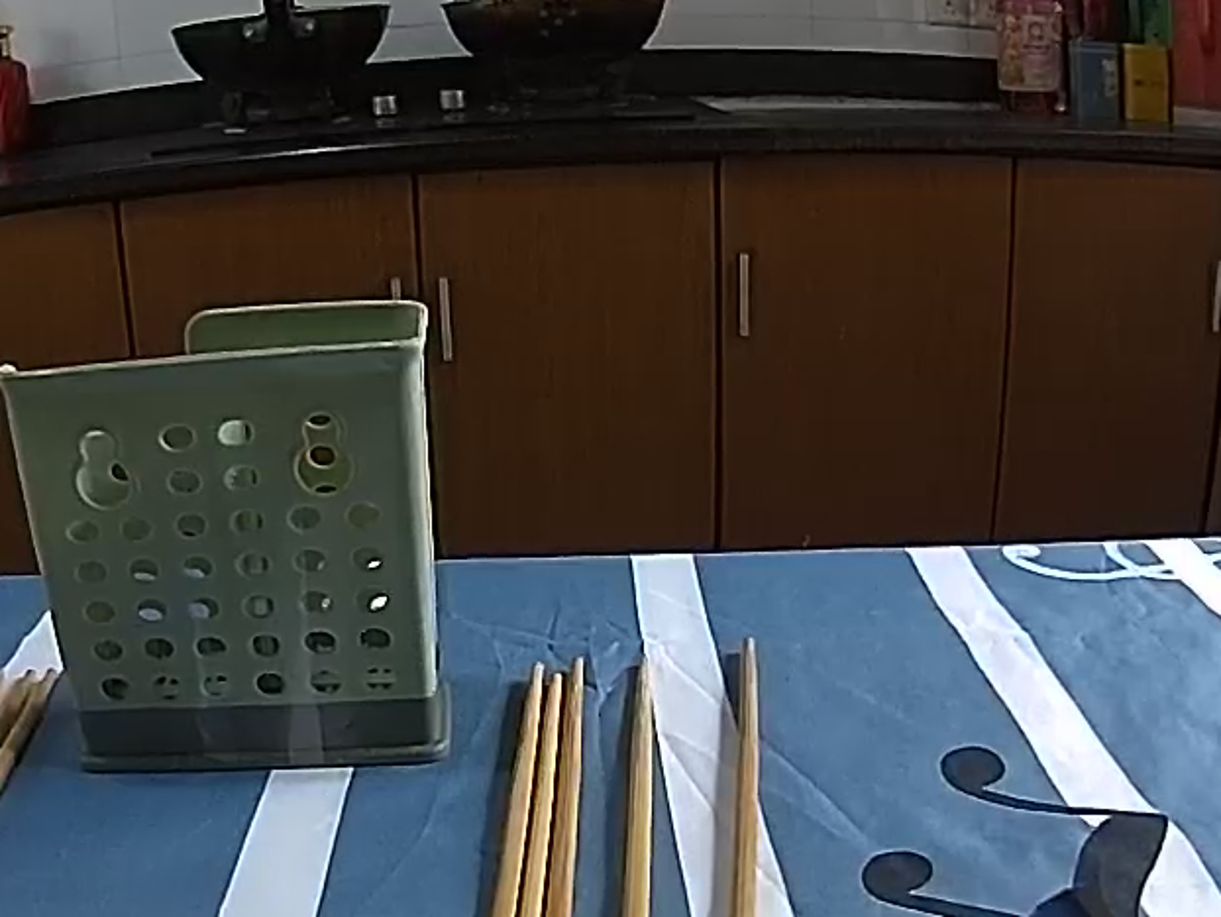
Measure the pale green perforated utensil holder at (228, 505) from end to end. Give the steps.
Real size: about 15.7 cm
Edges: (211, 311), (236, 766)
Size in pixels = sqrt((236 - 211)^2 + (766 - 311)^2) = 456 px
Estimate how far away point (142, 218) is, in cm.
144.5
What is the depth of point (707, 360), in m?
1.564
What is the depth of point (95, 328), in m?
1.491
